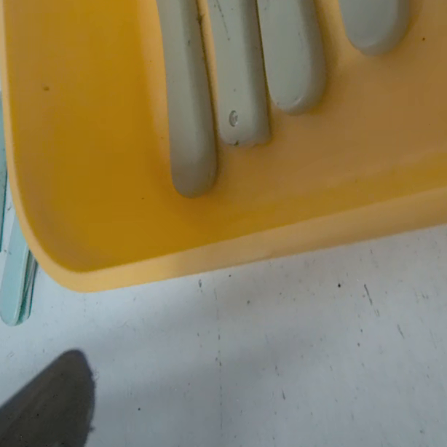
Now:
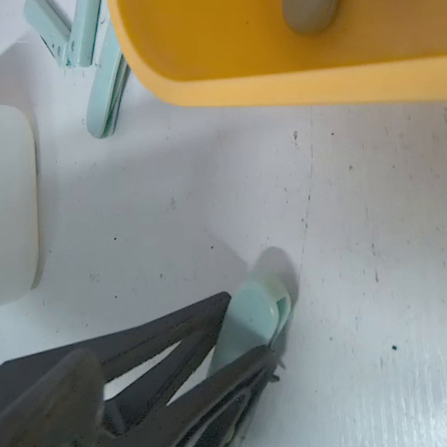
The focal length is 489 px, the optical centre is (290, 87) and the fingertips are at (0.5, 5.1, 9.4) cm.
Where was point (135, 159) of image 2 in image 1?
[54, 339]
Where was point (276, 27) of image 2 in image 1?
[169, 196]
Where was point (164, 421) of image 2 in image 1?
out of view
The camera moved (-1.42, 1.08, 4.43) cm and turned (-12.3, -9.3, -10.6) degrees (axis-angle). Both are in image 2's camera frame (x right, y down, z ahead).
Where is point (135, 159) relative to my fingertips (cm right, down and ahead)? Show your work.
Match in image 1: (54, 339)
Lens distortion: small, but non-square pixels can throw off triangulation
Estimated depth ~ 25.0 cm
Right of the camera ~ -7.9 cm
Down from the camera ~ 3.5 cm
Offset = (right, down, depth) - fingertips = (-7.9, 3.5, 25.0) - (0.5, 5.1, 9.4) = (-8.4, -1.6, 15.6) cm
Between the fingers? no
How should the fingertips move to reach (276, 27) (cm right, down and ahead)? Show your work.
Match in image 1: (169, 196)
Lens distortion: small, but non-square pixels can throw off triangulation
Estimated depth ~ 18.0 cm
Right of the camera = (x - centre x) * depth / focal length = (276 - 290) * 18.0 / 489 = -0.5 cm
Down from the camera = (y - centre y) * depth / focal length = (27 - 87) * 18.0 / 489 = -2.2 cm
Offset = (right, down, depth) - fingertips = (-0.5, -2.2, 18.0) - (0.5, 5.1, 9.4) = (-1.0, -7.3, 8.6) cm
Between the fingers? no
